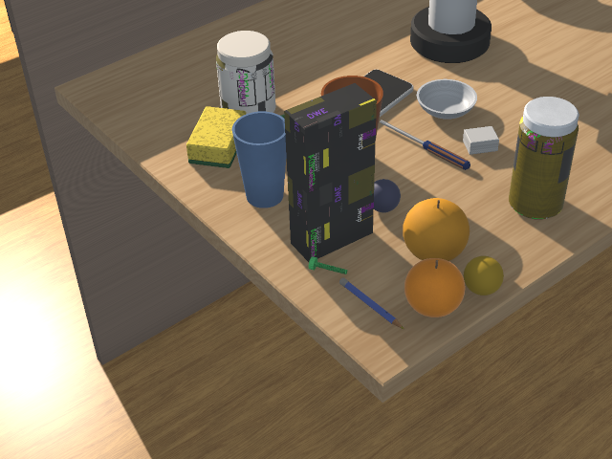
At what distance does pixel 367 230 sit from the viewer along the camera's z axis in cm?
114.6

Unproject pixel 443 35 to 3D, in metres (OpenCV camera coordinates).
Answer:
(0.195, -0.275, 1.404)

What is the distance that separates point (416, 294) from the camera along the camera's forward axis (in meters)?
1.02

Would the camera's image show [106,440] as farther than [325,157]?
Yes

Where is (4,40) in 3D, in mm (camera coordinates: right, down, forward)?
(-835, -523, 2740)

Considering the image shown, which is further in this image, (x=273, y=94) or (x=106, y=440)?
(x=106, y=440)

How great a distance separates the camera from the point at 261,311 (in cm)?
196.3

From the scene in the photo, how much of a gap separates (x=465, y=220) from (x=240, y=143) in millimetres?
267

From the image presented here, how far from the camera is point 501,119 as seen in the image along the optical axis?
4.309ft

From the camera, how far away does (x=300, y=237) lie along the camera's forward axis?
1.11 meters

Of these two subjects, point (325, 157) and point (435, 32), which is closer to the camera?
point (325, 157)

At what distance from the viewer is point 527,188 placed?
3.722ft

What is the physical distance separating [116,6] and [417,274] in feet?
2.30

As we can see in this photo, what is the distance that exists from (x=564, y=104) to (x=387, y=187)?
0.22m

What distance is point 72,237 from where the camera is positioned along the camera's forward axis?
5.418ft

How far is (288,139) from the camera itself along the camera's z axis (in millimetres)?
1037

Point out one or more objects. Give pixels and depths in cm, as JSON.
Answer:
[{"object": "screwdriver", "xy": [435, 149], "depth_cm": 125.1}, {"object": "bolt", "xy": [316, 264], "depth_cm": 110.7}]

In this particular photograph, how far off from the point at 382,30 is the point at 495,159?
0.34 m
